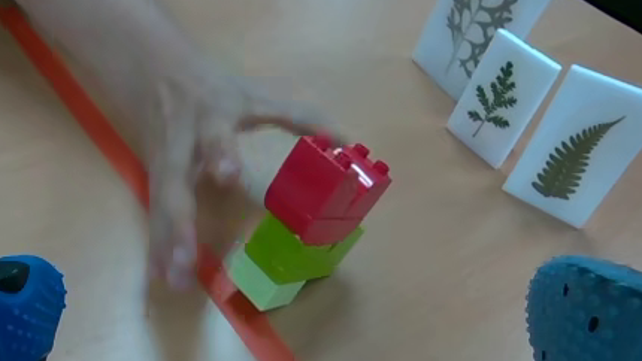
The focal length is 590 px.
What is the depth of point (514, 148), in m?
0.48
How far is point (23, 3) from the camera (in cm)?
41.2
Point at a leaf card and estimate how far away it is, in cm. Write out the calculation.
Pixel: (600, 120)
Edges: (551, 213), (625, 83)
Apparent size = √((625 - 551)² + (213 - 83)²) = 150 px
Actual size ≈ 10.6 cm
Distance from the camera = focal length × actual size / apparent size = 590 × 10.6 / 150 = 41.7 cm
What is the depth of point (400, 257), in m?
0.39
